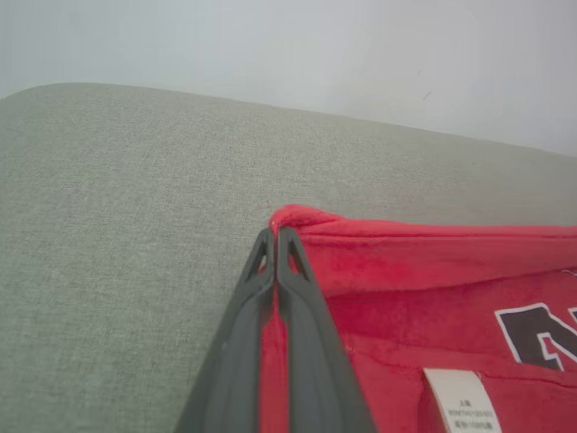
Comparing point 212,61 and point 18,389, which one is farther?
point 212,61

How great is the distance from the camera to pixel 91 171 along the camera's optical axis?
209 millimetres

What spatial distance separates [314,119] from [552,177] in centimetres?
29.3

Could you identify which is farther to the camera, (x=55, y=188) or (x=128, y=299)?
(x=55, y=188)

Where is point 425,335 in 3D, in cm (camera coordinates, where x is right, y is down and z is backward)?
(7.9, 6.9, -16.7)

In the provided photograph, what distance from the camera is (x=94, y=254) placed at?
15.9 cm

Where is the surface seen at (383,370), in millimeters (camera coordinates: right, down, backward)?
(49, 80, -147)

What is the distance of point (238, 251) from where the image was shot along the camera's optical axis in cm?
17.8

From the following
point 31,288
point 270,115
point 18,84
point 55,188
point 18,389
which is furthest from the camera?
point 18,84

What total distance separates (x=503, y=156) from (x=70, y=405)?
475 mm

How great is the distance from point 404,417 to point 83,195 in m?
0.231

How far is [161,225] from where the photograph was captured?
0.182 metres

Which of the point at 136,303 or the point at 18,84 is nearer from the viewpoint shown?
the point at 136,303

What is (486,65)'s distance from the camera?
52.2 cm

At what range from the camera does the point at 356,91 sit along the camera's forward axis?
0.536 meters

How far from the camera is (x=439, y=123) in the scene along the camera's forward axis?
1.917ft

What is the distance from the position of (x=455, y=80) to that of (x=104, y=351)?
63.9 centimetres

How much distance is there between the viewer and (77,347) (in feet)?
0.409

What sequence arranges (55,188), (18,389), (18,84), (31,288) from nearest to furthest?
(18,389)
(31,288)
(55,188)
(18,84)

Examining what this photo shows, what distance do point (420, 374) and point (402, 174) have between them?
183 mm

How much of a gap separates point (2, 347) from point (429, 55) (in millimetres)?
630

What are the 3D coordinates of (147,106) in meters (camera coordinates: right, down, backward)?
(-0.149, -0.117, -0.303)

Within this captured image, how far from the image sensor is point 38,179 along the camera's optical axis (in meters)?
0.195
